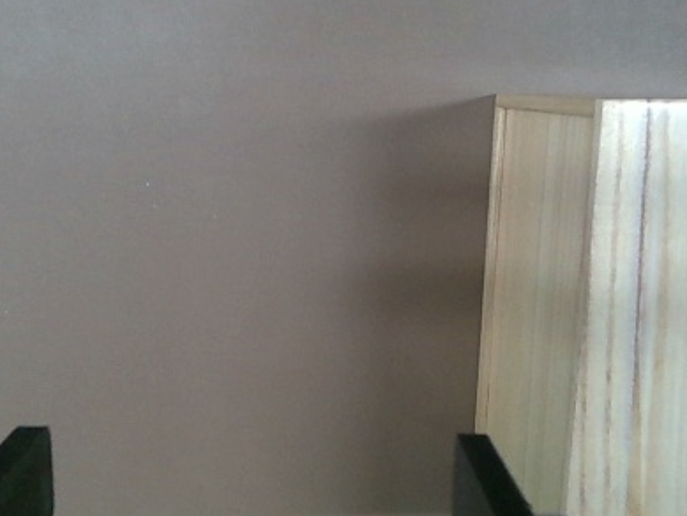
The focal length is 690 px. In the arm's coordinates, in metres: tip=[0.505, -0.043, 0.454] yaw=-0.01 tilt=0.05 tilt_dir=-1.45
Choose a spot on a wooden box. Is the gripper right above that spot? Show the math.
Wooden box: pixel (666, 400)
Where the gripper would land: (282, 212)
Offset right in the picture ≈ 0.244 m
Offset up in the picture ≈ -0.096 m
Picture right, in the arm's axes = (cos(yaw), sin(yaw)) = (cos(-0.01), sin(-0.01)) = (1.000, -0.010)
Picture up, in the arm's axes = (-sin(yaw), cos(yaw)) = (0.010, 1.000)
Move = offset right * picture right + offset up * picture up = 0.244 * (1.000, -0.010) + (-0.096) * (0.010, 1.000) = (0.243, -0.098) m
New position = tip + move = (0.505, -0.043) + (0.243, -0.098) = (0.748, -0.141) m
Length of the move = sqrt(0.243^2 + (-0.098)^2) = 0.262 m
Lined up (within 0.02 m)? 0.262 >= 0.02, so no
